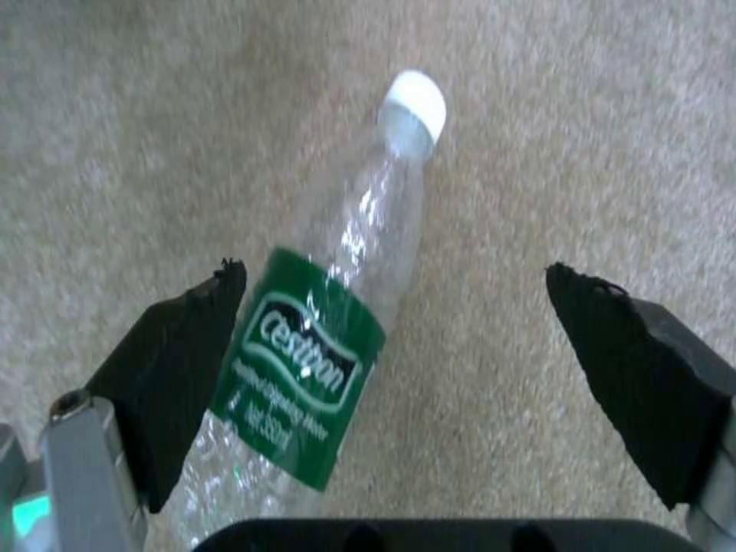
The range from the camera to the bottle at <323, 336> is 14.5 cm.
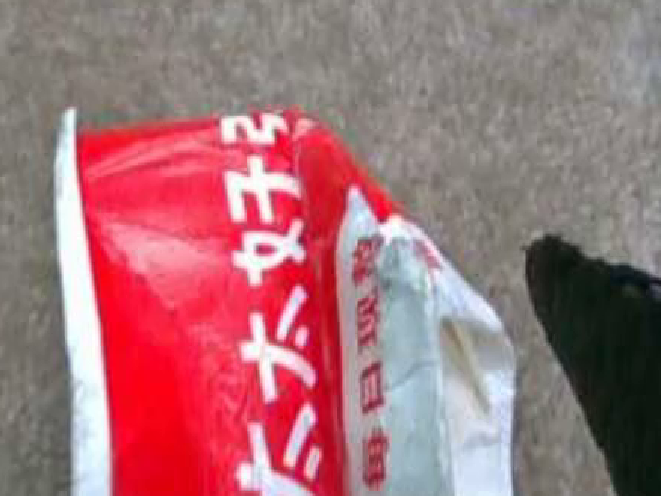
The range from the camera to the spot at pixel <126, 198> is 17.2 cm.
